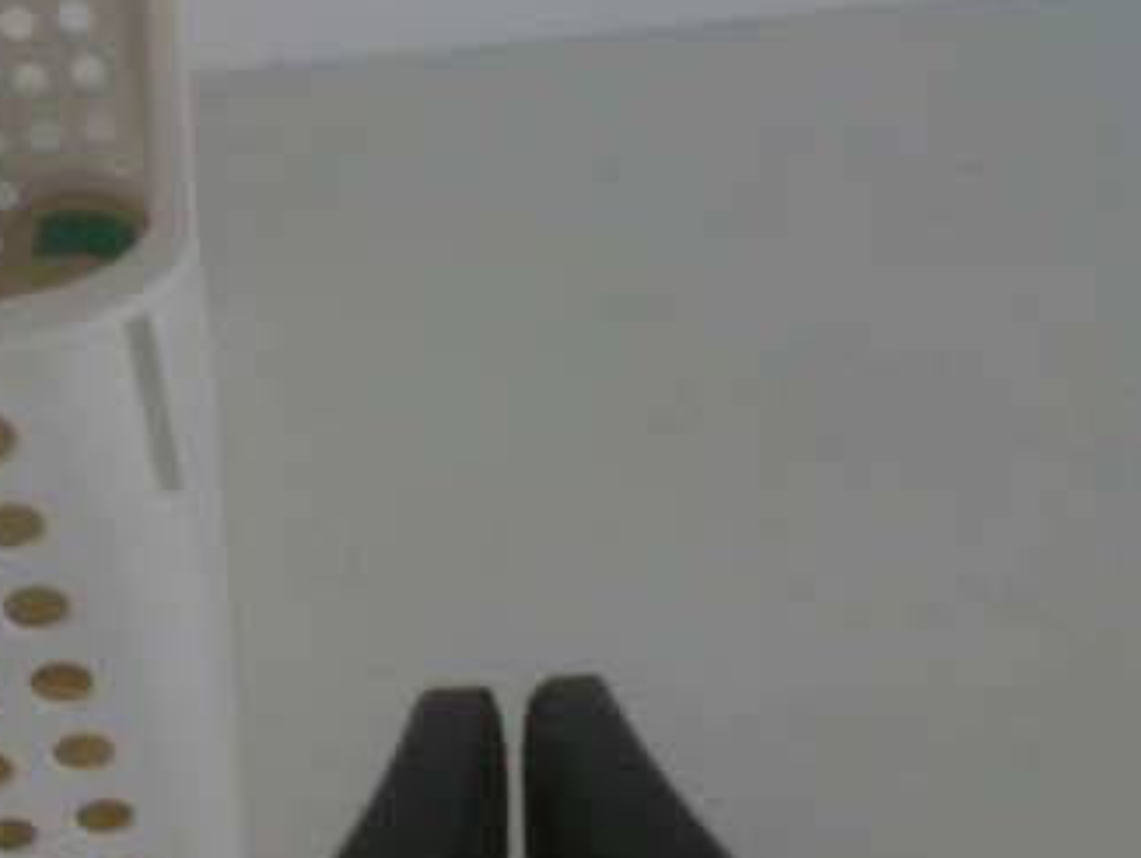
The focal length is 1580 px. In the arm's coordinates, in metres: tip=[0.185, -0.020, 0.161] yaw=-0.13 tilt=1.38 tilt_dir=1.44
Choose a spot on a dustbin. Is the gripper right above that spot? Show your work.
Dustbin: at (26, 677)
Where the gripper would land: below the picture
Error right in the picture ~ -0.075 m
Error up in the picture ~ 0.096 m
Picture right, in the arm's axes = (cos(yaw), sin(yaw)) = (cos(-0.13), sin(-0.13)) = (0.992, -0.130)
Picture up, in the arm's axes = (-sin(yaw), cos(yaw)) = (0.130, 0.992)
Move = error right * picture right + error up * picture up = -0.075 * (0.992, -0.130) + 0.096 * (0.130, 0.992) = (-0.062, 0.105) m
New position = tip + move = (0.185, -0.020) + (-0.062, 0.105) = (0.123, 0.085) m
Distance to move = sqrt((-0.062)**2 + 0.105**2) = 0.122 m
Lined up (within 0.02 m)? 0.122 >= 0.02, so no
